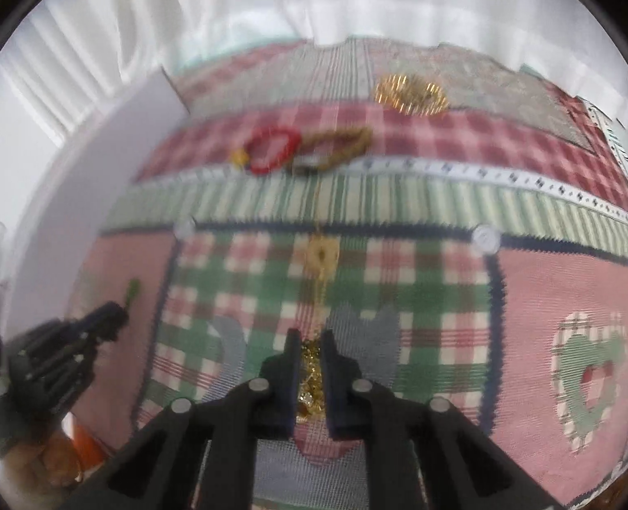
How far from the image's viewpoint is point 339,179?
189mm

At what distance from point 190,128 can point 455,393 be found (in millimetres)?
391

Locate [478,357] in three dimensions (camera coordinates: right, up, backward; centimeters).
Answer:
(9.8, -5.9, -11.6)

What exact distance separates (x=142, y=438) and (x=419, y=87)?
0.346m

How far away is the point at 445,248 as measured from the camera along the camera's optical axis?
14.8cm

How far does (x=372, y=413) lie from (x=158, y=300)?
186 mm

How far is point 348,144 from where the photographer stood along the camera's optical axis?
0.203 m

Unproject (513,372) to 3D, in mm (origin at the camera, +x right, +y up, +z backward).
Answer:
(124, -70, -105)

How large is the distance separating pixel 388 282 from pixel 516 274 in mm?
94

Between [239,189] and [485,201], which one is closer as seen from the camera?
[485,201]

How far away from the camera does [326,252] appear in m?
0.165

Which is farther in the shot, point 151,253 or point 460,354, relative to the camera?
point 151,253

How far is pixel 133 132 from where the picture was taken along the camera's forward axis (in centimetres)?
23.5

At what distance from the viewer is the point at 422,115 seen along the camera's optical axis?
207 mm

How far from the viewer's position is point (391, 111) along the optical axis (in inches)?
8.49

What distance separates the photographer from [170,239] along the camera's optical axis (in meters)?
0.201

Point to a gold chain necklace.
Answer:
[310,379]

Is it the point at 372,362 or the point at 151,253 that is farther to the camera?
the point at 151,253
